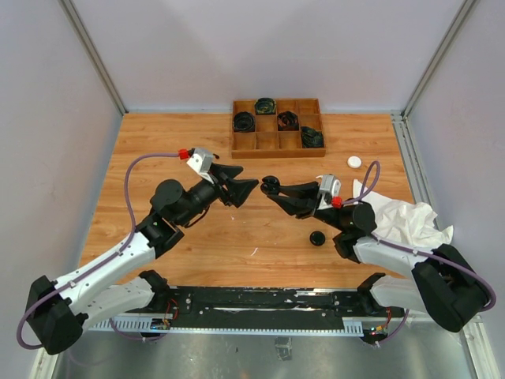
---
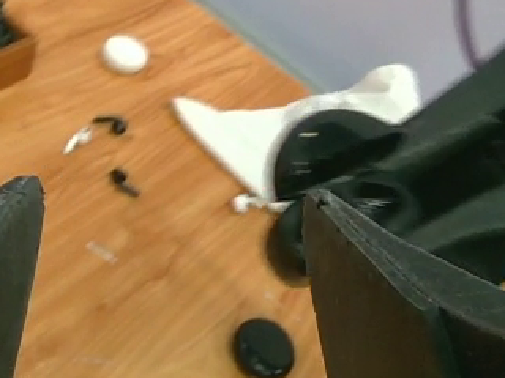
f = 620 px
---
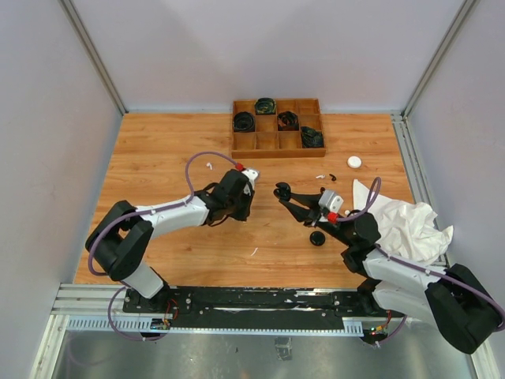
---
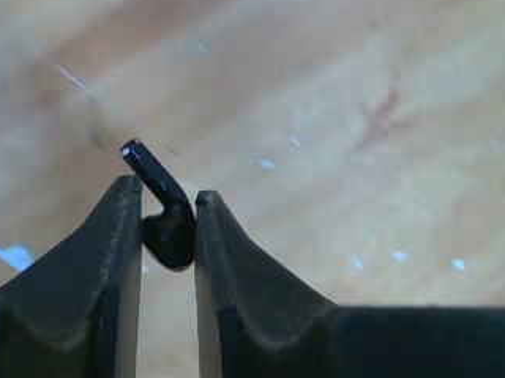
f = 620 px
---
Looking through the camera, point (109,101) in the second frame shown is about 60 cm away.
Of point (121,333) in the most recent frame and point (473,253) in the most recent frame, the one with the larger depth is point (473,253) in the most recent frame.
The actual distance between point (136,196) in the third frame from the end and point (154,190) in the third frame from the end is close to 2 cm.
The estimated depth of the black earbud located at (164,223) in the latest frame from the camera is 14 cm.
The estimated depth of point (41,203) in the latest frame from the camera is 17 cm.
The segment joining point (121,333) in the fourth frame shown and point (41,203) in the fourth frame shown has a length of 10 cm.
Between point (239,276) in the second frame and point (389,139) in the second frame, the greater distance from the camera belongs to point (239,276) in the second frame.
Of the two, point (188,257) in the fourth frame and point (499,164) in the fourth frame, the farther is point (499,164) in the fourth frame.
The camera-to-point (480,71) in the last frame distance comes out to 20 cm.
